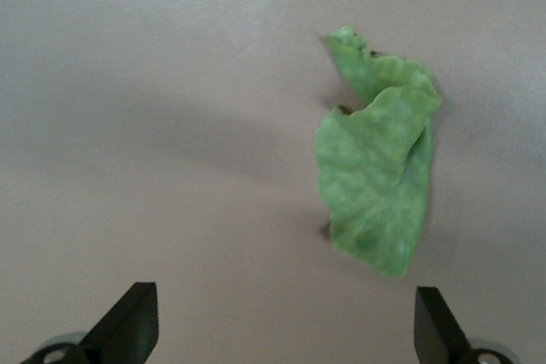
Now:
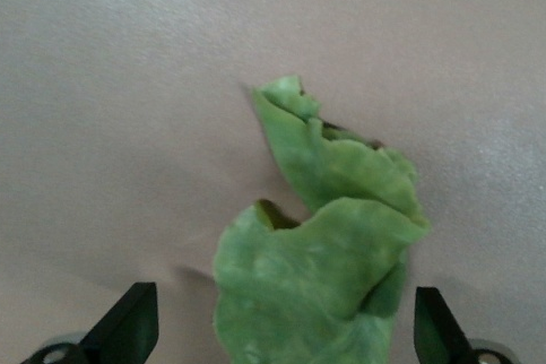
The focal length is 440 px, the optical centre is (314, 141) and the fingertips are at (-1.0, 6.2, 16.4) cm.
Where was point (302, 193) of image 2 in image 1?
[363, 97]
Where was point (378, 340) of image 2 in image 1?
[421, 178]
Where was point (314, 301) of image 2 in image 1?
[378, 159]
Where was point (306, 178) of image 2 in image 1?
[365, 86]
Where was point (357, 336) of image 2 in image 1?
[407, 177]
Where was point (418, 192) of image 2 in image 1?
[435, 86]
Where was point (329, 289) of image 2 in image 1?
[387, 147]
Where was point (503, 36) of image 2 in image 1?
out of view
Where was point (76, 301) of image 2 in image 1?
[230, 189]
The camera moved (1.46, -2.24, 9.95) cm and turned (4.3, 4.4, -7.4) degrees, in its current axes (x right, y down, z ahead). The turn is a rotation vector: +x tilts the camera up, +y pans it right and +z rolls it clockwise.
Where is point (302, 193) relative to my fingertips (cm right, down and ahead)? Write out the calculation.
In image 1: (363, 97)
Lens distortion: small
With the camera's turn undone = (363, 97) rotated by (-4.3, -4.4, 7.4) degrees = (332, 135)
Parallax in y = 135 − 193 = -58 px
Pixels from centre = 135 − 141 = -6 px
Depth = (focal length × move down − pixels from centre × move ahead) / parallax = (440 × (-2.24) − (-6) × 9.95) / (-58) = (-985.6 − (-59.7)) / (-58) = -925.9 / (-58) = 16.0 cm
Right of the camera = (x − centre x) × depth / focal length = (302 − 314) × 16.0 / 440 = -0.4 cm
Down from the camera = (y − centre y) × depth / focal length = (193 − 141) × 16.0 / 440 = 1.9 cm
Offset = (right, down, depth) − fingertips = (-0.4, 1.9, 16.0) − (-1.0, 6.2, 16.4) = (0.6, -4.3, -0.4) cm
Would closing now pinch that exact spot? no
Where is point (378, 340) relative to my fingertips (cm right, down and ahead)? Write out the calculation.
In image 1: (421, 178)
Lens distortion: small
With the camera's turn undone = (421, 178) rotated by (-4.3, -4.4, 7.4) degrees = (379, 222)
Parallax in y = 222 − 340 = -118 px
Pixels from centre = 222 − 141 = 81 px
Depth = (focal length × move down − pixels from centre × move ahead) / parallax = (440 × (-2.24) − 81 × 9.95) / (-118) = (-985.6 − 805.95) / (-118) = -1791.55 / (-118) = 15.2 cm
Right of the camera = (x − centre x) × depth / focal length = (378 − 314) × 15.2 / 440 = 2.2 cm
Down from the camera = (y − centre y) × depth / focal length = (340 − 141) × 15.2 / 440 = 6.9 cm
Offset = (right, down, depth) − fingertips = (2.2, 6.9, 15.2) − (-1.0, 6.2, 16.4) = (3.2, 0.7, -1.2) cm
Would closing now pinch that exact spot? maybe
